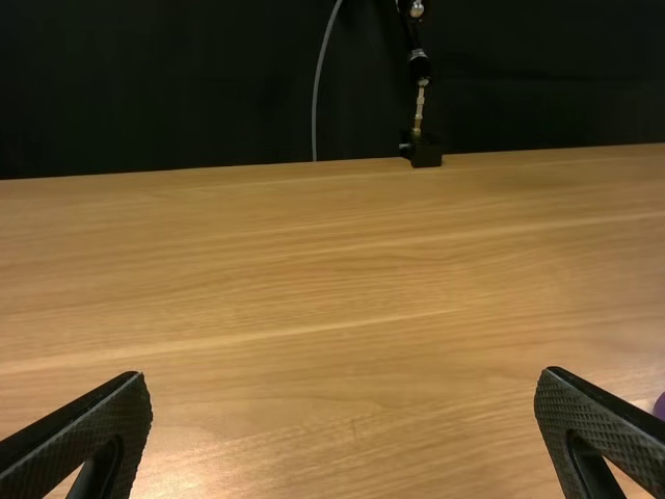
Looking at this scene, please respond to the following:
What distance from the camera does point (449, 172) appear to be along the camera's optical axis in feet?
1.932

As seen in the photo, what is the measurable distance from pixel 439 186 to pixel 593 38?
0.443m

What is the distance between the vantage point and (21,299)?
334 mm

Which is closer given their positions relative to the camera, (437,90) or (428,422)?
(428,422)

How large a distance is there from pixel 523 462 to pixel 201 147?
592 mm

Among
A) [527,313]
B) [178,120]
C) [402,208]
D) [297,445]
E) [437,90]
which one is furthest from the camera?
[437,90]

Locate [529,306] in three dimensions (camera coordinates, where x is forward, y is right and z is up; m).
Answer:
(0.343, 0.164, -0.050)

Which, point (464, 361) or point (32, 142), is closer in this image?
point (464, 361)

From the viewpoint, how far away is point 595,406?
67mm

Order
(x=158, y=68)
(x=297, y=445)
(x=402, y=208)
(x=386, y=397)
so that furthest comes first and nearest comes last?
(x=158, y=68), (x=402, y=208), (x=386, y=397), (x=297, y=445)

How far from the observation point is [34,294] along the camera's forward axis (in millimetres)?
339

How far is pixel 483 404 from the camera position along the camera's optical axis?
0.851 feet

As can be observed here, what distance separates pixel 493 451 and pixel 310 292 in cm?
18.2

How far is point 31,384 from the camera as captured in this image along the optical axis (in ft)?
0.866

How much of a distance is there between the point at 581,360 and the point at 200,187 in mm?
451

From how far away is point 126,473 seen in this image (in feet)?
0.235

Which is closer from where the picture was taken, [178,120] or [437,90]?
[178,120]

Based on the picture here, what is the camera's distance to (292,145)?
0.670 m

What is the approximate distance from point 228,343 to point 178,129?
1.441 feet

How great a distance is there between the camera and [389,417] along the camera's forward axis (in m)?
0.251

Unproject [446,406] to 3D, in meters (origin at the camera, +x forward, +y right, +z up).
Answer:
(0.257, 0.070, -0.102)

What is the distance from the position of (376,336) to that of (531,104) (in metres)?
0.630

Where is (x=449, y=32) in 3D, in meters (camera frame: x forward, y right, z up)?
(0.649, 0.183, 0.346)
